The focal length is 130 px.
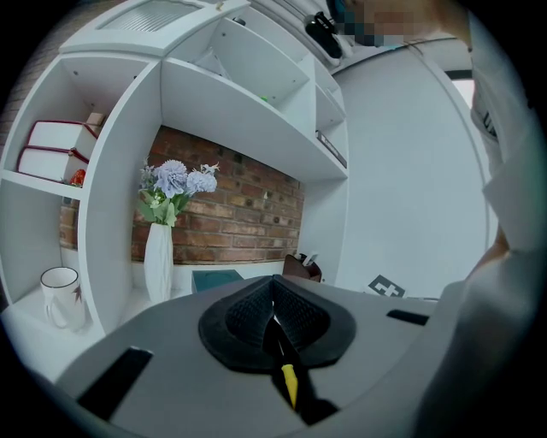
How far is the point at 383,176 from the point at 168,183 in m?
0.695

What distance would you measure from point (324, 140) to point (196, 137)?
1.532 ft

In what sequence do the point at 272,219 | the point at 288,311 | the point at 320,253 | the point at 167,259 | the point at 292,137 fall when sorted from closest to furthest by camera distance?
the point at 288,311 → the point at 167,259 → the point at 292,137 → the point at 320,253 → the point at 272,219

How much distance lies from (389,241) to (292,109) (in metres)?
0.612

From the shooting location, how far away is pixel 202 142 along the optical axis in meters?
0.424

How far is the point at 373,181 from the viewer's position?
440 mm

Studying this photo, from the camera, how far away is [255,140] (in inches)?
14.66

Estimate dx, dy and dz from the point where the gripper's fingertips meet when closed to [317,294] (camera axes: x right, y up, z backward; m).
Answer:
(0.019, 0.005, 0.043)

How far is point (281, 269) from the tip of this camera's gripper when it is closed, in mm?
533

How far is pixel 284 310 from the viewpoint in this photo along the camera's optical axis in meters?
0.084

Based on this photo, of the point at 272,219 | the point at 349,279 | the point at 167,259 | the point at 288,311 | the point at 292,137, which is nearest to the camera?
the point at 288,311

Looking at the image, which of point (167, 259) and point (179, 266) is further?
point (179, 266)

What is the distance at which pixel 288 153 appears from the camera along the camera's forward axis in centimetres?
42.4

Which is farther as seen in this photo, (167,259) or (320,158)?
(320,158)

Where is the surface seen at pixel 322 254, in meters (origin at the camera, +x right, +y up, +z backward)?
(0.237, -0.189, -0.563)

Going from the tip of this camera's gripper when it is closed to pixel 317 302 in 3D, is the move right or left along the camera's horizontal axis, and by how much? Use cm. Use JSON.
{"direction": "right", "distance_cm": 1.7}

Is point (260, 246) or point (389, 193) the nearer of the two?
point (389, 193)

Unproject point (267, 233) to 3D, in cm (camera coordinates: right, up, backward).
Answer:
(-2.0, -9.5, -63.8)

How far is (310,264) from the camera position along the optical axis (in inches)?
22.20

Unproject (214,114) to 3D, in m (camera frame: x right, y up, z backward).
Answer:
(-0.144, 0.254, -0.263)

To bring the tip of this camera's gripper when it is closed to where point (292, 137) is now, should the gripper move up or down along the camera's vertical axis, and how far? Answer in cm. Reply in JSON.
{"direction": "up", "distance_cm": 27.3}

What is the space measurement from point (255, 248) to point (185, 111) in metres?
0.576

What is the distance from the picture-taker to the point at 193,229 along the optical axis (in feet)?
1.407

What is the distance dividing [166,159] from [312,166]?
1.799ft

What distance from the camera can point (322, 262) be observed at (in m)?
0.555

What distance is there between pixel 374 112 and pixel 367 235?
0.607 meters

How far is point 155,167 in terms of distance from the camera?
0.335m
